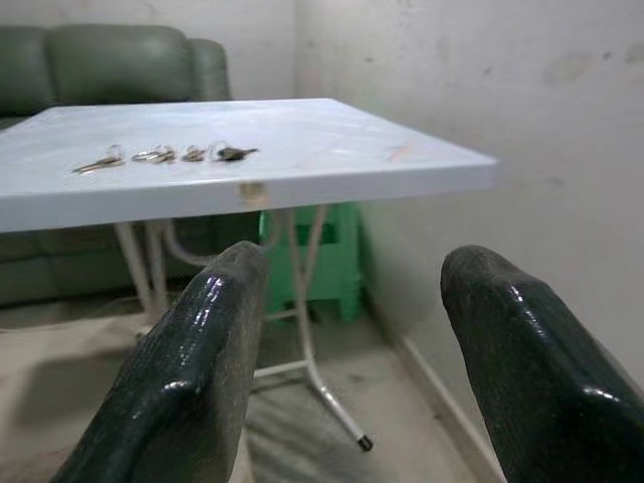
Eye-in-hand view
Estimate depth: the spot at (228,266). 82 mm
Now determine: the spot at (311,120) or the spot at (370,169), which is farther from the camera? the spot at (311,120)
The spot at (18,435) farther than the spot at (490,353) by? 871 mm
